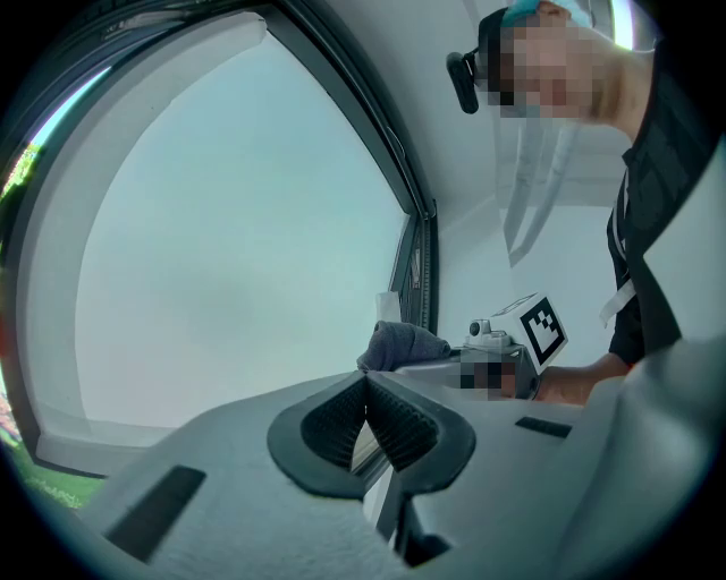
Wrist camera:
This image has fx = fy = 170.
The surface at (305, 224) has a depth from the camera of 31 cm.
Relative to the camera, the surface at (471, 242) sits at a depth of 57 cm.
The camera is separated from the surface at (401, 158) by 41 cm.
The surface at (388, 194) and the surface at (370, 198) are 13 cm apart.
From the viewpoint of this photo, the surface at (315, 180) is 31 cm away.
